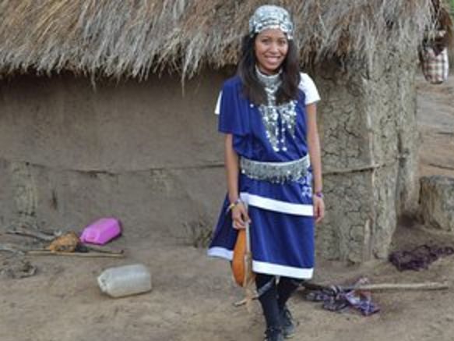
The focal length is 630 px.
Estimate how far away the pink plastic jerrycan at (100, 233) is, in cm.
490.6
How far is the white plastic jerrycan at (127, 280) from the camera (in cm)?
396.5
